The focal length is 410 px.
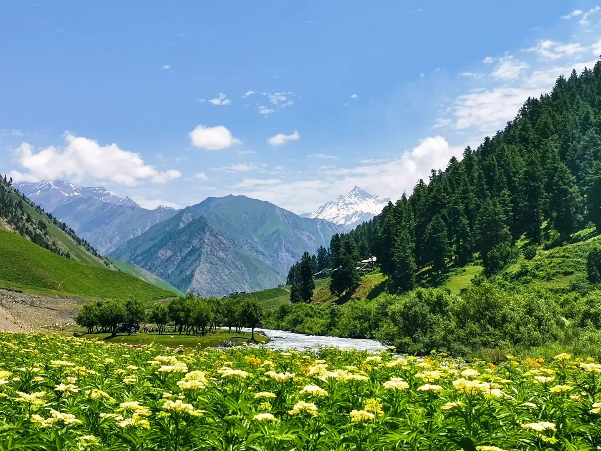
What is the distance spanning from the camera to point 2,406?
729 centimetres

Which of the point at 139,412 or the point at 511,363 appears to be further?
the point at 511,363

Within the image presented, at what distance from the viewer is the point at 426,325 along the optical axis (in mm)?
56000

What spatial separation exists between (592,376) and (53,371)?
534 inches

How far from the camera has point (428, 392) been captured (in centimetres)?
745

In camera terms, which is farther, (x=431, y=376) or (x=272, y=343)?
(x=272, y=343)

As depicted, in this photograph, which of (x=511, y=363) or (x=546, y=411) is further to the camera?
(x=511, y=363)

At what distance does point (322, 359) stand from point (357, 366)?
18.7 feet

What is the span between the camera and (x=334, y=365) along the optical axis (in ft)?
47.5

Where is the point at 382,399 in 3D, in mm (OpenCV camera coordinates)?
(1576, 3332, 7750)

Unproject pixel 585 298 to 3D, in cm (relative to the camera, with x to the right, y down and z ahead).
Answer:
(3592, 917, 5103)

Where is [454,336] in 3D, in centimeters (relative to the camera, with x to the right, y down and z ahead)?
(1788, 1285, 4700)

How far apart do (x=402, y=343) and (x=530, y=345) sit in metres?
17.1

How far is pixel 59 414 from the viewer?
6105mm

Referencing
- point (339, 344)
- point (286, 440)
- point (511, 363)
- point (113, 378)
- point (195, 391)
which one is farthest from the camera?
point (339, 344)

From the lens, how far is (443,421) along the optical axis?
6.50 metres

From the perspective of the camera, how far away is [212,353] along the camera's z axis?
19.0 m

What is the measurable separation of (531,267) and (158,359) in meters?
82.1

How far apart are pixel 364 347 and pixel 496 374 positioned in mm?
50174

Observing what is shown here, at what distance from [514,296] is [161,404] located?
50.4m

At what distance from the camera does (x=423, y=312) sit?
56.8 metres

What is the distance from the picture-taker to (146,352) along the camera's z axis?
63.6 feet

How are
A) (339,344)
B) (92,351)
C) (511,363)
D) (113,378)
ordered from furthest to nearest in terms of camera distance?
1. (339,344)
2. (92,351)
3. (511,363)
4. (113,378)
